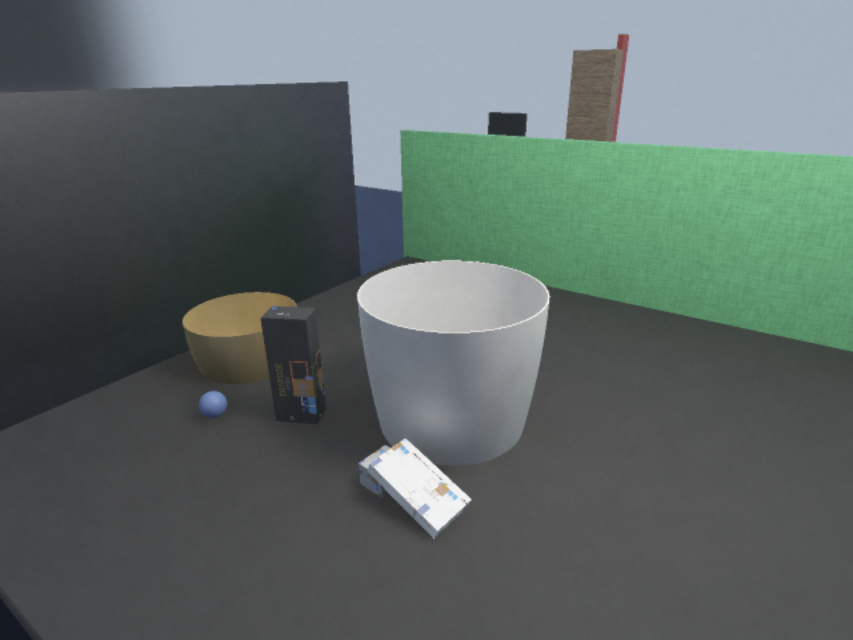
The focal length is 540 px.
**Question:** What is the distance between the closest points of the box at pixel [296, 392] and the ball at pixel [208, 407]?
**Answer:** 7.9 centimetres

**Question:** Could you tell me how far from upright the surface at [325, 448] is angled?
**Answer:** 90°

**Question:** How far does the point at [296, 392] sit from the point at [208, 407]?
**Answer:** 13.6 centimetres

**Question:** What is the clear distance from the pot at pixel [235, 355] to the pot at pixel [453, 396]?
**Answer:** 19.1 centimetres

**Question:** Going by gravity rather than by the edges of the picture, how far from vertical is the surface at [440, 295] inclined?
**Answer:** 4°

